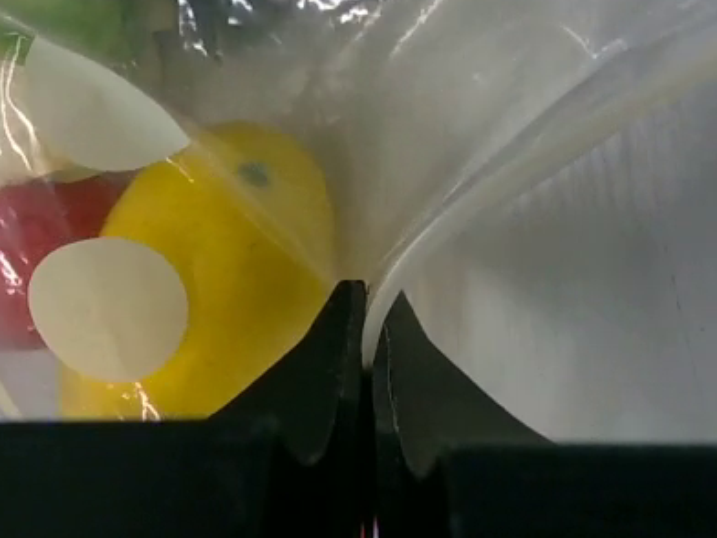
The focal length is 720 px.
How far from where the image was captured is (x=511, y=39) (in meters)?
0.139

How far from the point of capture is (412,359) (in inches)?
4.00

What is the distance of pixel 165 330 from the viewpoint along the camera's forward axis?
129 millimetres

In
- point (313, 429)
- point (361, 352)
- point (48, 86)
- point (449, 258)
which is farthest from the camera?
point (449, 258)

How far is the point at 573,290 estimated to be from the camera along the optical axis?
139mm

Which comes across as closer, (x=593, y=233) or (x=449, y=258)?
(x=593, y=233)

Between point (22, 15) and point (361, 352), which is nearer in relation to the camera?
point (361, 352)

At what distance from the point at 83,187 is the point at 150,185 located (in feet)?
0.046

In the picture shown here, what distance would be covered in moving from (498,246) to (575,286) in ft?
0.060

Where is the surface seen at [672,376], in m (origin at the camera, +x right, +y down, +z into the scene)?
(0.057, 0.019, 0.130)

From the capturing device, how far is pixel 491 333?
156 mm

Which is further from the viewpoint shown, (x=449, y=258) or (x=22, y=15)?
(x=449, y=258)

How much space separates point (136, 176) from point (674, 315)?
10.1cm

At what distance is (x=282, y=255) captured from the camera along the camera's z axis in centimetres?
13.8

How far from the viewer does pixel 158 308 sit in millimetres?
128

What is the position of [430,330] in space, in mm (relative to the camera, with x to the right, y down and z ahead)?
(17, 14, 167)

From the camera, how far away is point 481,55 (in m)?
0.143

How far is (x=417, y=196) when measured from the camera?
160 mm

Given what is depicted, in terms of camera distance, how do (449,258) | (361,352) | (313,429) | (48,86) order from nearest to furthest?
(313,429)
(361,352)
(48,86)
(449,258)

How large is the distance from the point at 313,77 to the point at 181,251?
0.055 metres

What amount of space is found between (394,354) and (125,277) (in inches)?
2.13

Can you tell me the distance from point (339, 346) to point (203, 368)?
0.115ft

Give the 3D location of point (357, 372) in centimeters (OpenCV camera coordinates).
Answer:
(0.0, 1.4, 9.8)
